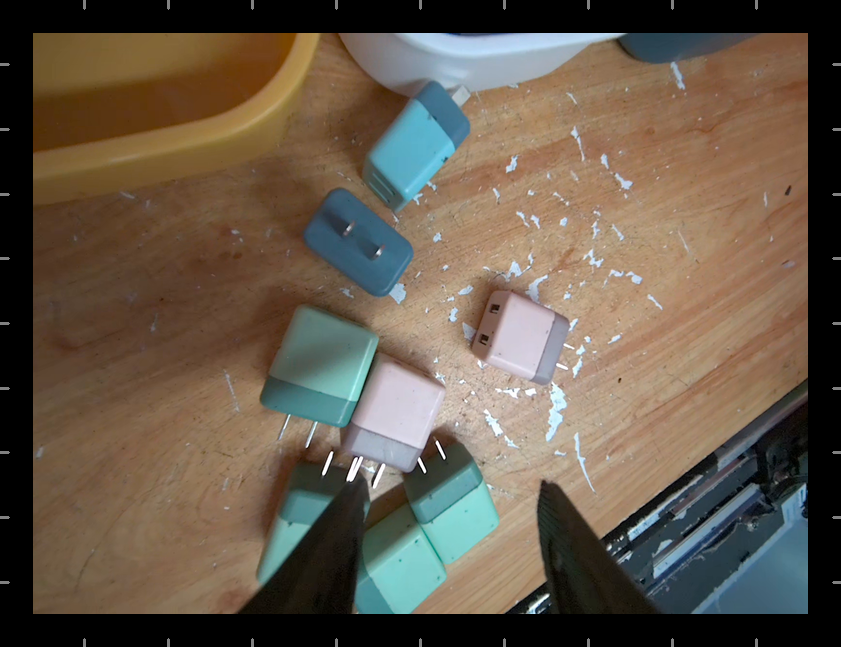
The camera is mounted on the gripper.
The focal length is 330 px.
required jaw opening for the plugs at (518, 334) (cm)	5.0
